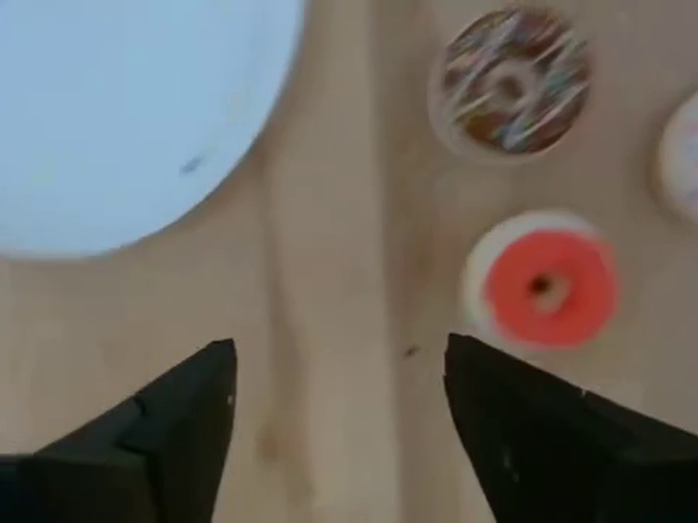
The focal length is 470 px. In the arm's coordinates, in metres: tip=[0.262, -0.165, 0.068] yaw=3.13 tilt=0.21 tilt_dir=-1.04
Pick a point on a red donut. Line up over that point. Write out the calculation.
Red donut: pixel (540, 281)
Spot straight below the gripper: (341, 279)
Offset right in the picture ≈ 0.067 m
Offset up in the picture ≈ 0.006 m
Picture right, in the arm's axes = (cos(yaw), sin(yaw)) = (cos(3.13), sin(3.13)) = (-1.000, 0.012)
Picture up, in the arm's axes = (-sin(yaw), cos(yaw)) = (-0.012, -1.000)
Move = offset right × picture right + offset up × picture up = 0.067 × (-1.000, 0.012) + 0.006 × (-0.012, -1.000) = (-0.067, -0.005) m
Goal = tip + move = (0.262, -0.165) + (-0.067, -0.005) = (0.195, -0.170) m
Length of the move = √((-0.067)² + (-0.005)²) = 0.067 m
Lined up before moving (within 0.02 m)? 0.067 ≥ 0.02, so no
